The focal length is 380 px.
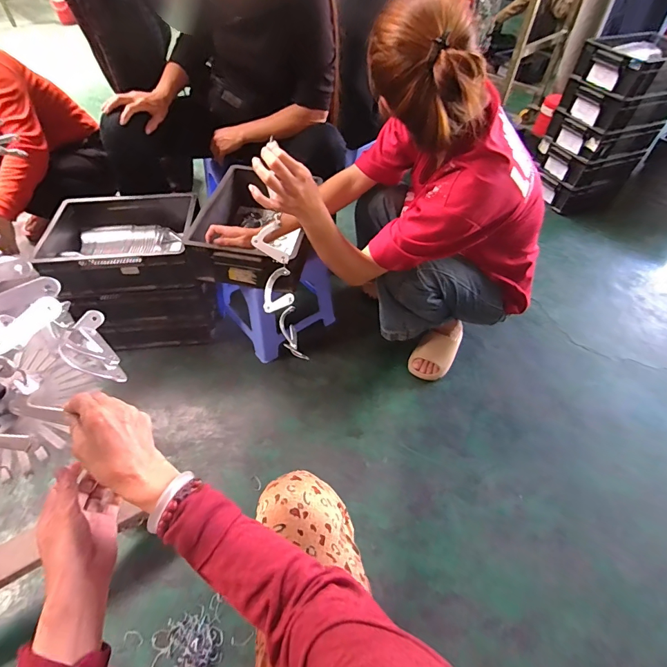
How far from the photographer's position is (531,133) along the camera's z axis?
1894 mm

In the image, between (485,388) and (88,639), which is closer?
(88,639)

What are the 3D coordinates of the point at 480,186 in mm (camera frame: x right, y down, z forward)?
(254, -253, 662)

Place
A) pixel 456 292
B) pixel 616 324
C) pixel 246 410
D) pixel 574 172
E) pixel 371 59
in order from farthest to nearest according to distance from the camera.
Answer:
pixel 574 172, pixel 616 324, pixel 246 410, pixel 456 292, pixel 371 59

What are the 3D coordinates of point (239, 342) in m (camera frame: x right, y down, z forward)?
(-0.276, 0.028, 1.136)

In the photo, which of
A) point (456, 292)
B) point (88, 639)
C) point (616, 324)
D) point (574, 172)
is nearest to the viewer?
point (88, 639)

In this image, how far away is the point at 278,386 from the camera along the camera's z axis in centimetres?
104.1

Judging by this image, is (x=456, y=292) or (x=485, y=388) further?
(x=485, y=388)

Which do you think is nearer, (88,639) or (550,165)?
(88,639)

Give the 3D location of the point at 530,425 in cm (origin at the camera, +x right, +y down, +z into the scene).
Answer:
(51.8, 24.2, 101.0)

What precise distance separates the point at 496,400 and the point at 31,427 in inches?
39.41

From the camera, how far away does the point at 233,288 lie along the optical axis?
3.783ft

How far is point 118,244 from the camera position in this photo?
3.294ft

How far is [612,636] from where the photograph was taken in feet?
2.397

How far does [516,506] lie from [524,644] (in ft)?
0.805

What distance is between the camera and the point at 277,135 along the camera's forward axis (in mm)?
1039

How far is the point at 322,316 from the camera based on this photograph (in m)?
1.148

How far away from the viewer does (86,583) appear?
371 millimetres

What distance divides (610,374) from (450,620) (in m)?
0.773

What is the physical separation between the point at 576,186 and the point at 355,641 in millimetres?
1712

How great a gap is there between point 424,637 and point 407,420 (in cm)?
43.1

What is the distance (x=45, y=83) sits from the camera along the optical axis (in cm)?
116.0

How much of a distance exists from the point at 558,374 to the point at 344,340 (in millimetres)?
609
